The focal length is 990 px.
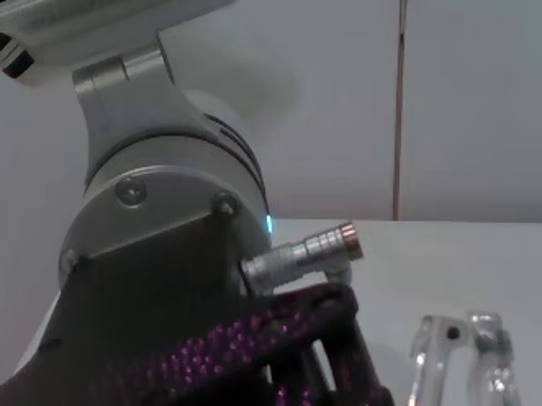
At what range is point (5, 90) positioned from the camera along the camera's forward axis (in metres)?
0.75

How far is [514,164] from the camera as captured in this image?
2.380 ft

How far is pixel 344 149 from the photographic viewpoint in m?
0.73

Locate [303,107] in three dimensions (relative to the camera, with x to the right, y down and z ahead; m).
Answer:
(0.024, -0.070, 0.721)

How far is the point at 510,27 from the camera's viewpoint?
67.5cm

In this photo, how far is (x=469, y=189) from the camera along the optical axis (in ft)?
2.42

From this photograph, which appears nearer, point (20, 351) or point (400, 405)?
point (400, 405)

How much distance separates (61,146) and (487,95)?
323 millimetres

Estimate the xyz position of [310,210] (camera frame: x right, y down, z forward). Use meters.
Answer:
(0.030, 0.006, 0.759)

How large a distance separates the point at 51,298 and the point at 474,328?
404mm

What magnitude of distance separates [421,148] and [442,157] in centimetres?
1.7

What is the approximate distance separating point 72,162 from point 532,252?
1.157ft

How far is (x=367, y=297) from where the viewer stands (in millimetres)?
642

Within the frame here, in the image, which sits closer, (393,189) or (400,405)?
(400,405)

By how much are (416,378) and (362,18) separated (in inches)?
10.31

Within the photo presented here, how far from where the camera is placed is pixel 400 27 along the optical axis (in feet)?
2.24

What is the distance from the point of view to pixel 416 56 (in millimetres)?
693

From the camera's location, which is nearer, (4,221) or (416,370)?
(416,370)

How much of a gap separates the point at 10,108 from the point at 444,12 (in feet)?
1.09

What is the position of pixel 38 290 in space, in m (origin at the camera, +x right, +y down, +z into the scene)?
(-0.200, 0.075, 0.848)

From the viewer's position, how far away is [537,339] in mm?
598
